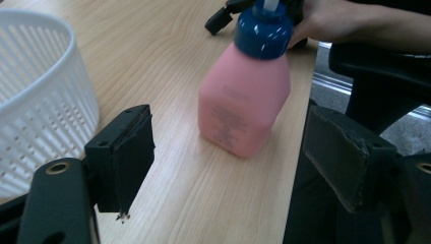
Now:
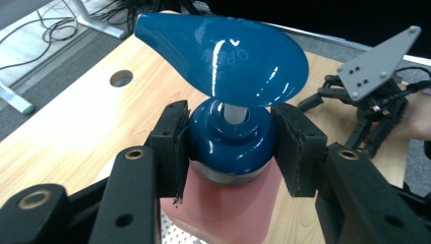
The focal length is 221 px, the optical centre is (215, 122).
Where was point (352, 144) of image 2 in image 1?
hidden
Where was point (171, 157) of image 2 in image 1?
on the gripper
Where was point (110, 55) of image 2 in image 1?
out of view
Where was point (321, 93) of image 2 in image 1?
[230, 5]
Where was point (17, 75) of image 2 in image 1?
out of view
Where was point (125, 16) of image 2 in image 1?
out of view
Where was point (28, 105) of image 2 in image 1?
out of view
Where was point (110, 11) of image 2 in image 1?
out of view
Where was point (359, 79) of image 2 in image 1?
out of view
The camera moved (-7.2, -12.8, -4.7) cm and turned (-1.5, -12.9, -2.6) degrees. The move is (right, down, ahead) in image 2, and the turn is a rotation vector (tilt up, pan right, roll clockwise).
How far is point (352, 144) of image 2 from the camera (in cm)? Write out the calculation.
In image 1: hidden, so can't triangulate
Estimated depth ≈ 29.1 cm
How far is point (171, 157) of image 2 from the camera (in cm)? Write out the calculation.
In image 1: it moves with the camera, so can't triangulate
Estimated depth ≈ 7.6 cm
